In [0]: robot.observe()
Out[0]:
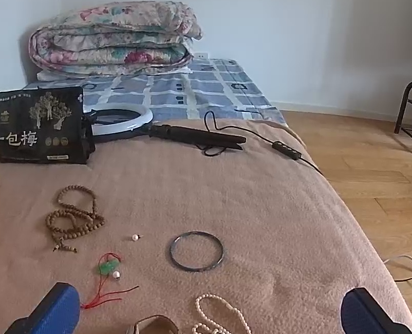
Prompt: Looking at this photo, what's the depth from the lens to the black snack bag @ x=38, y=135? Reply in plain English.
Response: Looking through the camera, the black snack bag @ x=38, y=135 is about 57.1cm away.

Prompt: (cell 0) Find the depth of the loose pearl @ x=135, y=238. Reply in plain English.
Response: The loose pearl @ x=135, y=238 lies at roughly 41.0cm from the camera.

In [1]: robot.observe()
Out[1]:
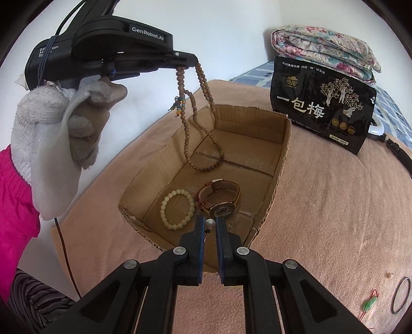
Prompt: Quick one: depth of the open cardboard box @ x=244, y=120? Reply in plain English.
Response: The depth of the open cardboard box @ x=244, y=120 is 28.4cm.

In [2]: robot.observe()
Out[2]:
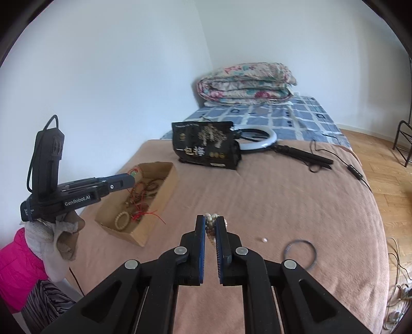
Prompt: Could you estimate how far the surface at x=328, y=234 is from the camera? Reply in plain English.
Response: The surface at x=328, y=234 lies at roughly 25.1cm from the camera.

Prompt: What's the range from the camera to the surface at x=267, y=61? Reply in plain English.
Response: The camera sees the surface at x=267, y=61 at a depth of 113.0cm.

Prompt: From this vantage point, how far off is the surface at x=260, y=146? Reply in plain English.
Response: In camera coordinates, the surface at x=260, y=146 has a depth of 52.1cm.

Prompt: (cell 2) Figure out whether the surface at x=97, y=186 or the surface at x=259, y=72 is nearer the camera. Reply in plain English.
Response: Comparing the surface at x=259, y=72 with the surface at x=97, y=186, the nearer to the camera is the surface at x=97, y=186.

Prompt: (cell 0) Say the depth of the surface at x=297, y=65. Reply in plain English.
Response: The depth of the surface at x=297, y=65 is 183.4cm.

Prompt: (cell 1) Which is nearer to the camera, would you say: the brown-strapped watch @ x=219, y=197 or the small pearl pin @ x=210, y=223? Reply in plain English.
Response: Comparing how far the brown-strapped watch @ x=219, y=197 and the small pearl pin @ x=210, y=223 are from the camera, the nearer is the small pearl pin.

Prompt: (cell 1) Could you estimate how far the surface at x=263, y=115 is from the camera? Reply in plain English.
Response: The surface at x=263, y=115 sits 25.6cm from the camera.

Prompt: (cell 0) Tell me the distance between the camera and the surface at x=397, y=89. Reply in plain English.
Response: The camera is separated from the surface at x=397, y=89 by 192.2cm.

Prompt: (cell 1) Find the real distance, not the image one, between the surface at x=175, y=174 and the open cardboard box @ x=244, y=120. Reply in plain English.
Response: The estimated distance from the open cardboard box @ x=244, y=120 to the surface at x=175, y=174 is 16.5cm.

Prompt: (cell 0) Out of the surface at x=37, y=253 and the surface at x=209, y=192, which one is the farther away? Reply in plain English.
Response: Of the pair the surface at x=37, y=253 and the surface at x=209, y=192, the one farther out is the surface at x=209, y=192.

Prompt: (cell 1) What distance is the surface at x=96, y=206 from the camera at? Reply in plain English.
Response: As far as I can tell, the surface at x=96, y=206 is 28.3cm from the camera.

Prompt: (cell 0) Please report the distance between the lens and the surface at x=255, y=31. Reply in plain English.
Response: The surface at x=255, y=31 sits 171.7cm from the camera.

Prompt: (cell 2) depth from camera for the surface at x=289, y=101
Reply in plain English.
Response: The surface at x=289, y=101 sits 100.3cm from the camera.

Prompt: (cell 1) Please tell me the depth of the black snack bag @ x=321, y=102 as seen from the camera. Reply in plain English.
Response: The range from the camera to the black snack bag @ x=321, y=102 is 23.1cm.

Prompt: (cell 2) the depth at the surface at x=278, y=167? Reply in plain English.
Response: The surface at x=278, y=167 appears at a camera distance of 45.6cm.

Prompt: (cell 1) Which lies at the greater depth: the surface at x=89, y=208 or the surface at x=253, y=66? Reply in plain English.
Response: Of the surface at x=89, y=208 and the surface at x=253, y=66, the one sitting further away is the surface at x=253, y=66.

